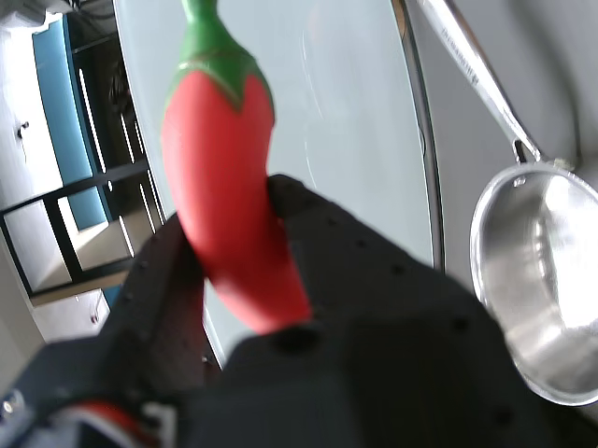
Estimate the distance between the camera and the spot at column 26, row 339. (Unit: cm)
234.3

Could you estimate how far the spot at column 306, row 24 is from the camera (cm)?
45.2

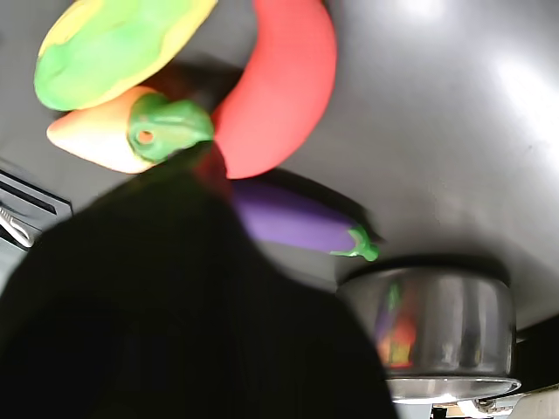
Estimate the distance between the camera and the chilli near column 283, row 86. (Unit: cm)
14.1

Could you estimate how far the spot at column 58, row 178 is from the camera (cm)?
29.3

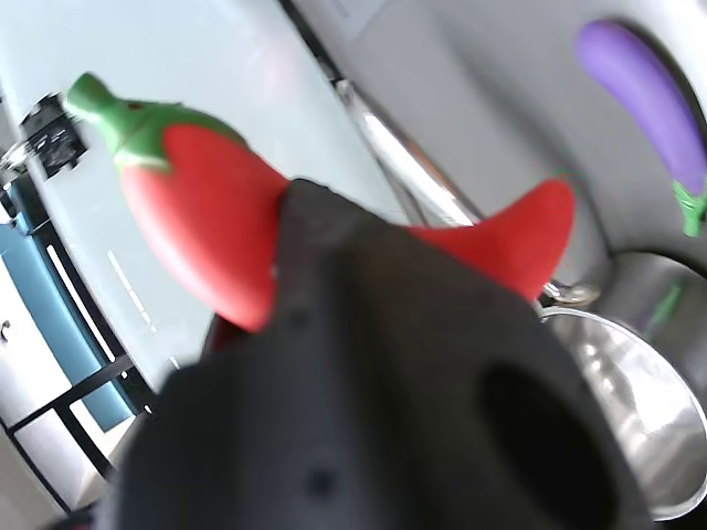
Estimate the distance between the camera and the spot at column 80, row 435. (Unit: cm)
244.5

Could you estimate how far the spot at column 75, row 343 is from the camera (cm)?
254.4

